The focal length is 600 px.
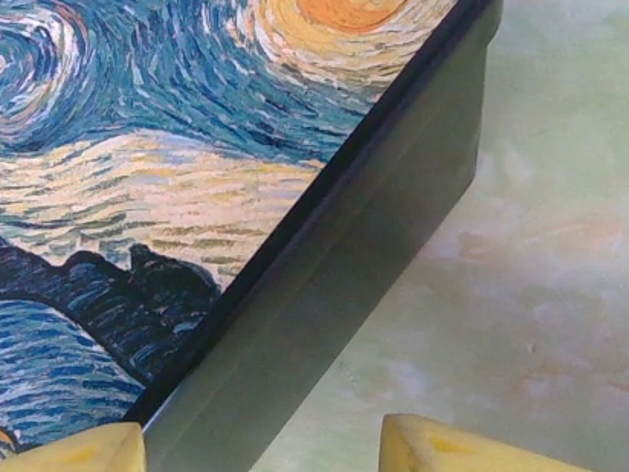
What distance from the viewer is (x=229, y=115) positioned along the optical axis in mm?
110

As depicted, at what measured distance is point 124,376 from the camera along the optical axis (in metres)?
0.098

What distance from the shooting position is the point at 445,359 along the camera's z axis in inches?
6.65

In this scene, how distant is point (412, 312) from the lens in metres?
0.175

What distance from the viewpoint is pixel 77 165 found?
0.113 metres

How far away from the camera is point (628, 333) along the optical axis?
6.38 inches

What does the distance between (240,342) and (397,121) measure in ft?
0.157

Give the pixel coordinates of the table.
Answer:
(582, 231)

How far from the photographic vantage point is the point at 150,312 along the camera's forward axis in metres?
0.101

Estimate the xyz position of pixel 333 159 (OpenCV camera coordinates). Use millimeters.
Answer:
(3, -13, 104)

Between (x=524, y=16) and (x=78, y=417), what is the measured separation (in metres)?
0.182

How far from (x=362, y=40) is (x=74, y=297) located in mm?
71

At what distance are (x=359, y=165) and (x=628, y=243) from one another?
0.102 meters

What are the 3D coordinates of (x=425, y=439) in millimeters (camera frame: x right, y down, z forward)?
(15, 28, 84)

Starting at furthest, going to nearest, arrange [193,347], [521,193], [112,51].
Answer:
[521,193] → [112,51] → [193,347]

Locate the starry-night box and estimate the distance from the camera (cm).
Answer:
(64, 139), 11.6 cm

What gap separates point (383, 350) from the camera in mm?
173

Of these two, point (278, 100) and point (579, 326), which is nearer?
point (278, 100)

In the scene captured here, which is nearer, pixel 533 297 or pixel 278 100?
pixel 278 100
